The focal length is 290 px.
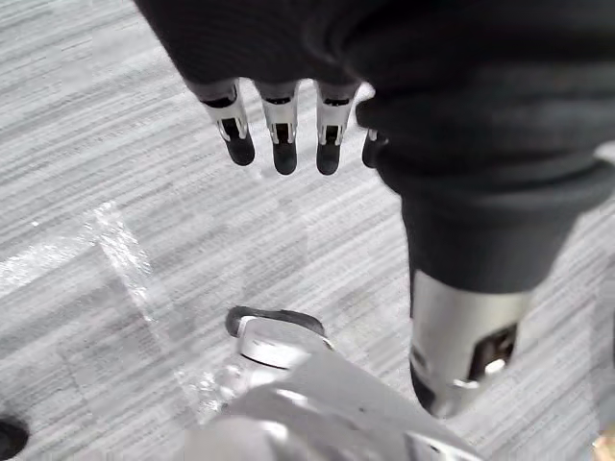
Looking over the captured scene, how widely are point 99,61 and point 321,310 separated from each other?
61.2 cm

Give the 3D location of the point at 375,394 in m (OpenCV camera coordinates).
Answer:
(0.042, 0.110, 0.207)

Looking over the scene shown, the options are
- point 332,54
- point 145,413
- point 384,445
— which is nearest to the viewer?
point 332,54

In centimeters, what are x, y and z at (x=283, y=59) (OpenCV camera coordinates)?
(-0.8, -4.6, 7.4)

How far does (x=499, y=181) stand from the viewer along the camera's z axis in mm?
54

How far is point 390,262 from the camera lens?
593 millimetres

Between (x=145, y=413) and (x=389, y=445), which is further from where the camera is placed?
(x=145, y=413)

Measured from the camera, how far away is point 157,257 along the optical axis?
517 millimetres

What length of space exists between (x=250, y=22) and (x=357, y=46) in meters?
0.027

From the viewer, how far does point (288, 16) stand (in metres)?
0.062

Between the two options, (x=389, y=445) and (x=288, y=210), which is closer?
(x=389, y=445)

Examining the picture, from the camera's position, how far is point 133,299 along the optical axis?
1.656ft

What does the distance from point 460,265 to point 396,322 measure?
0.556 meters

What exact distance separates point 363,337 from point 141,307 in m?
0.407

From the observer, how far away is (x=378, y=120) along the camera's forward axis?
0.062m

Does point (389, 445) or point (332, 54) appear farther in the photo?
point (389, 445)

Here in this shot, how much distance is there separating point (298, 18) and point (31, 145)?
0.668 metres

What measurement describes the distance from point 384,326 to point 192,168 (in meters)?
0.476

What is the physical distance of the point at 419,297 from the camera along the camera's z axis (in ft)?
0.267

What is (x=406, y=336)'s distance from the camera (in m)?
0.584

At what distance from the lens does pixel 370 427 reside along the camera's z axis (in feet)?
0.556

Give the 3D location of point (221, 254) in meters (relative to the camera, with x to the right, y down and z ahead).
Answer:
(-0.173, 0.027, 0.535)

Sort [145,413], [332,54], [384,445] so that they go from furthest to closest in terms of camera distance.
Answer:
1. [145,413]
2. [384,445]
3. [332,54]
